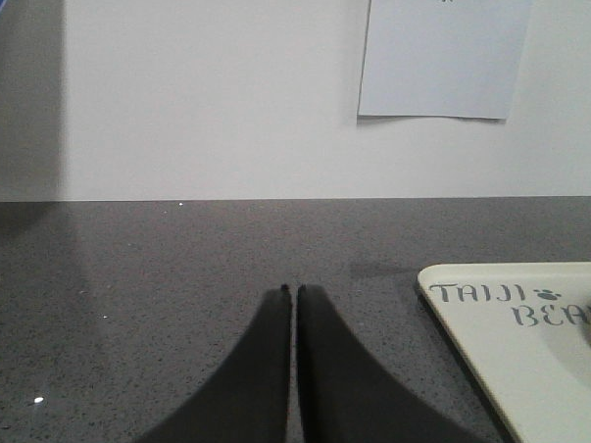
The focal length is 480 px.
The distance from the camera to pixel x=558, y=19 is 62.2 centimeters.
The distance from the camera to pixel x=384, y=262 is 48.3 centimeters.
The distance from the camera to pixel x=415, y=25 is 60.2 centimeters.
The distance from the camera to pixel x=300, y=270 is 45.8 centimeters.
The distance from the camera to pixel x=304, y=320 is 9.8 centimeters.
The distance from the camera to pixel x=90, y=161 is 63.4 centimeters.
The distance from the camera to pixel x=442, y=421 comes out to 6.6 centimeters.
